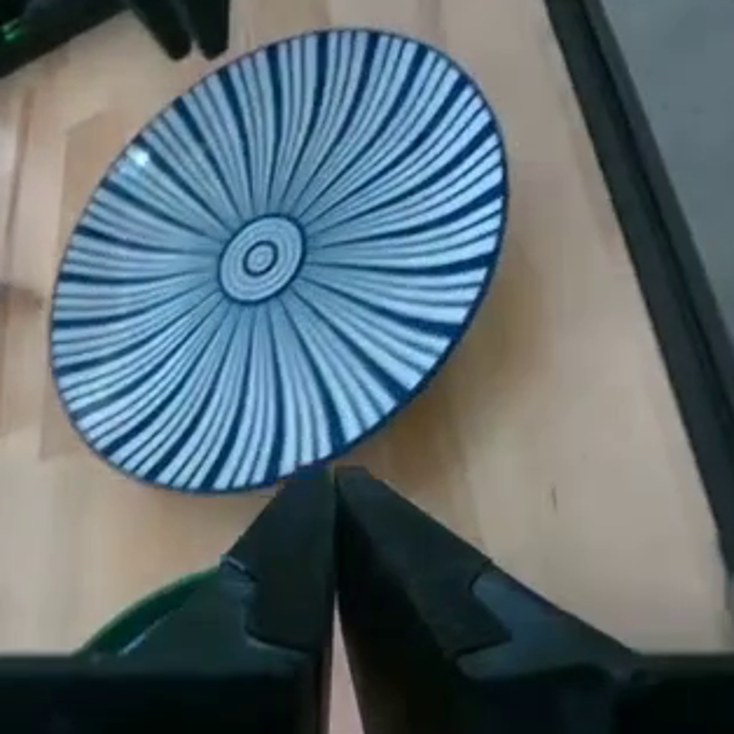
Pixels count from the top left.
### width of the striped plate, in centimetres?
21.0 centimetres

